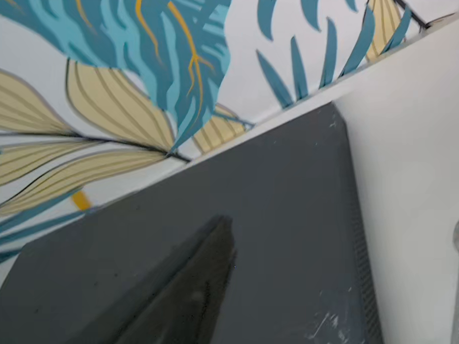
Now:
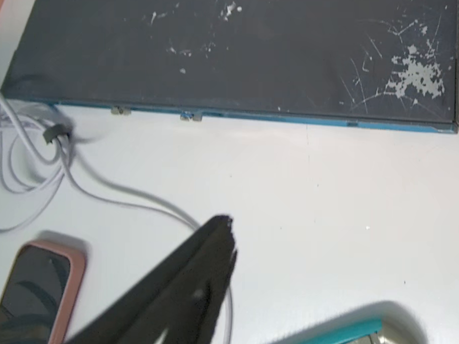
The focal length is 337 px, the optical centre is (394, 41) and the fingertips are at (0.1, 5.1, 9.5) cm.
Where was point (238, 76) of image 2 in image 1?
out of view
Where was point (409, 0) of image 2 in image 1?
[319, 295]
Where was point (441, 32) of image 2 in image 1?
[350, 317]
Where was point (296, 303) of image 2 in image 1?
out of view
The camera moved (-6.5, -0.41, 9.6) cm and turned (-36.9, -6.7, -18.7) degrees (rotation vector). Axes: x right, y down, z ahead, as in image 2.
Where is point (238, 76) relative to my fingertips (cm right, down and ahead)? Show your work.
Match in image 1: out of view, so can't triangulate
Depth: about 27.1 cm
Right of the camera = (x - centre x) * depth / focal length = (238 - 394) * 27.1 / 337 = -12.5 cm
Down from the camera = (y - centre y) * depth / focal length = (76 - 41) * 27.1 / 337 = 2.8 cm
From the fingertips = (right, down, depth) - fingertips = (-12.5, 2.8, 27.1) - (0.1, 5.1, 9.5) = (-12.6, -2.3, 17.6) cm
Is that point where the fingertips would close? no
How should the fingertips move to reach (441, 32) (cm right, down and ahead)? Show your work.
Match in image 1: (350, 317)
Lens distortion: small
Without the rotation = (350, 317) rotated by (36.9, 6.7, 18.7) degrees = (360, 41)
Parallax in x = 360 - 441 = -81 px
Pixels from centre = 360 - 394 = -34 px
Depth = (focal length * move right - pixels from centre * move ahead) / parallax = (337 * (-6.5) - (-34) * 9.6) / (-81) = (-2190.5 - (-326.4)) / (-81) = -1864.1 / (-81) = 23.0 cm
Right of the camera = (x - centre x) * depth / focal length = (441 - 394) * 23.0 / 337 = 3.2 cm
Down from the camera = (y - centre y) * depth / focal length = (32 - 41) * 23.0 / 337 = -0.6 cm
From the fingertips = (right, down, depth) - fingertips = (3.2, -0.6, 23.0) - (0.1, 5.1, 9.5) = (3.1, -5.7, 13.5) cm
Is that point where the fingertips would close? no
